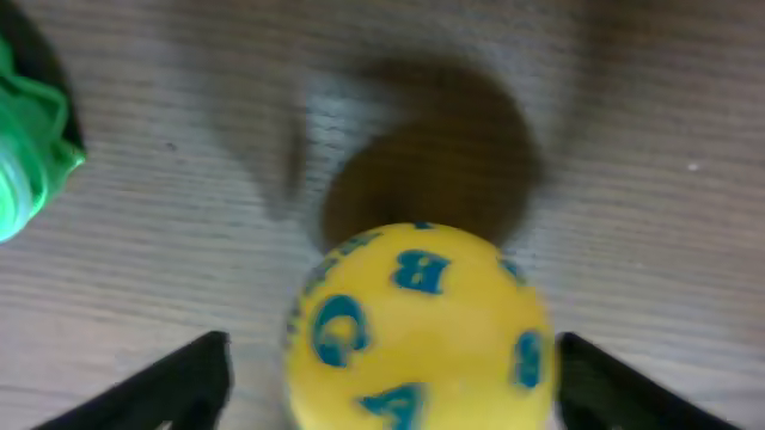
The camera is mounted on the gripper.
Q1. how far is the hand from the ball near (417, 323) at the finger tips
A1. 0.028 meters

